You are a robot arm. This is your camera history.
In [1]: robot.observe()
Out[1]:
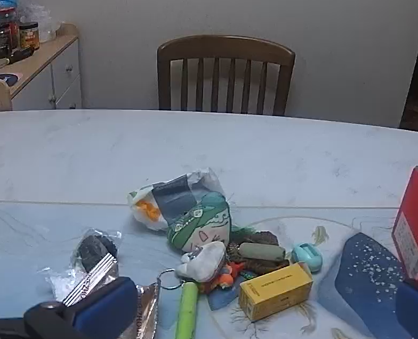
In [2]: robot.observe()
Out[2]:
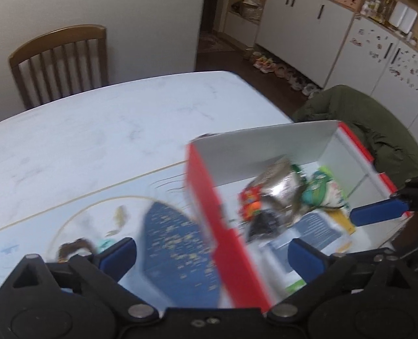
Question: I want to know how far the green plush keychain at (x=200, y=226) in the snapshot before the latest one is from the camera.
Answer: Roughly 42.1 cm.

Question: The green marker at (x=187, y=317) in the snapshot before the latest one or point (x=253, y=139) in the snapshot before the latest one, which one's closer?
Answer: The green marker at (x=187, y=317) in the snapshot before the latest one.

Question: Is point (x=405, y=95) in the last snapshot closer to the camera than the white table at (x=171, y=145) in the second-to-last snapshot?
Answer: Nope.

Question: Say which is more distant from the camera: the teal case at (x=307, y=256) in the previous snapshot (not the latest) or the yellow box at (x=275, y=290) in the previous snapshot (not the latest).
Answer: The teal case.

